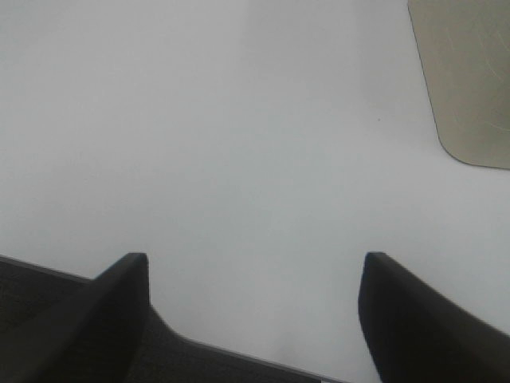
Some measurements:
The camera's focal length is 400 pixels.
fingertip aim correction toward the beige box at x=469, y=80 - Right: 8.4 inches / up: 0.8 inches
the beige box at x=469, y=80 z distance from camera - 15.4 inches
